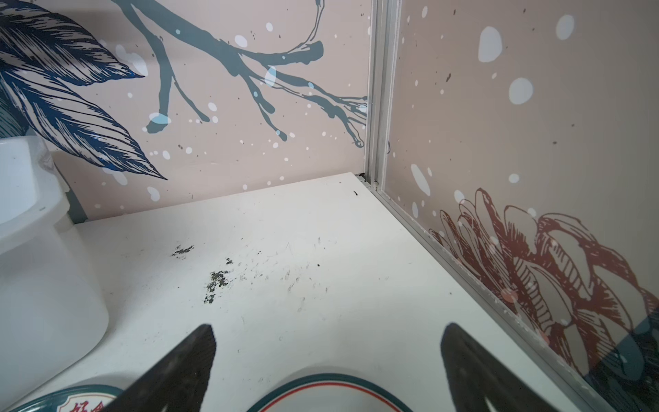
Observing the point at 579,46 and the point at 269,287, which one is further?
the point at 269,287

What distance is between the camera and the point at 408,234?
13.97 inches

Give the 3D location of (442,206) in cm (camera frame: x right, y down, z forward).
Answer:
(18.4, 0.6, 37.5)

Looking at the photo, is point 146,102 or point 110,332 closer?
point 110,332

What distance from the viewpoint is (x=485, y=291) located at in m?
0.321

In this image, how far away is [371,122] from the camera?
0.500 metres

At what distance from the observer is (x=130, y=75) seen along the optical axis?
0.359m

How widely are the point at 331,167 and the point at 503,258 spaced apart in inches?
13.87

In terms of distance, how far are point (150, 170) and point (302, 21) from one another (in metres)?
0.366

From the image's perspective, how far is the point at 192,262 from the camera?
0.317m

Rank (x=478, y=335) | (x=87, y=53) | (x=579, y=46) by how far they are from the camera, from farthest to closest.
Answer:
1. (x=87, y=53)
2. (x=478, y=335)
3. (x=579, y=46)

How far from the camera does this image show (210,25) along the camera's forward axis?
1.186ft

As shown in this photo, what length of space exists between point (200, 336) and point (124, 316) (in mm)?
254

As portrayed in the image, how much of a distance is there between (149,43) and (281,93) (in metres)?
0.205

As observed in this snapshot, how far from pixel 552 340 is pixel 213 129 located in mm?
561

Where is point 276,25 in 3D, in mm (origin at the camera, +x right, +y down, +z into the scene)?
(-86, -276, 386)

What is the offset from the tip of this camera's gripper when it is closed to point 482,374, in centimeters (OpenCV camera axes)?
(4.8, -0.1, -2.4)

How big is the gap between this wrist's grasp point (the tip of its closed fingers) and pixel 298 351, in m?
0.157

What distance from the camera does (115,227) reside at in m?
0.388

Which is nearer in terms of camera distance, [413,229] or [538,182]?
[538,182]

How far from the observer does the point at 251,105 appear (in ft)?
1.411

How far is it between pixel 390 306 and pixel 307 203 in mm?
234

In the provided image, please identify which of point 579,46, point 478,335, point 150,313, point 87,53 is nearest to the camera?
point 579,46

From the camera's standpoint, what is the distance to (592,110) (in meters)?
0.184

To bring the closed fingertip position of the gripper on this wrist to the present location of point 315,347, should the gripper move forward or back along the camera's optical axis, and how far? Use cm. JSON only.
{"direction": "forward", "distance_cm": 13.1}

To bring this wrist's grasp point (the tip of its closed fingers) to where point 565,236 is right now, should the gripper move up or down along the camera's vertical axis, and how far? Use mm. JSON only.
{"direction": "up", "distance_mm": 20}

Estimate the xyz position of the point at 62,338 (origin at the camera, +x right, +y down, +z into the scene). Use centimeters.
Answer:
(-22.3, 10.6, 19.4)
